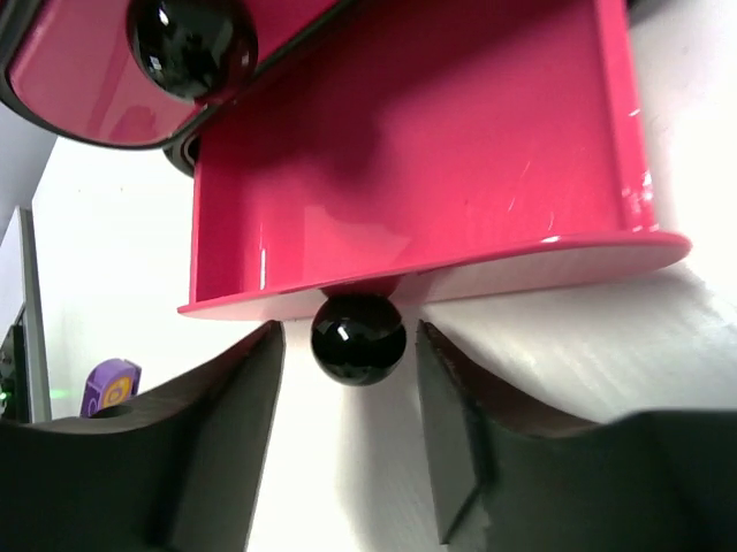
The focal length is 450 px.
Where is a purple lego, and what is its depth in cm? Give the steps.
Location: (113, 380)
Edges: (84, 395), (140, 369)
Size in the image = √((140 - 84)² + (395 - 369)²) = 62 px
Real size ≈ 4.4 cm
Distance = focal length · real size / size in the image = 450 · 4.4 / 62 = 31.9 cm
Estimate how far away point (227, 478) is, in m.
0.10
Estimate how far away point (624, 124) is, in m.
0.09
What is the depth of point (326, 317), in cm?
13.3
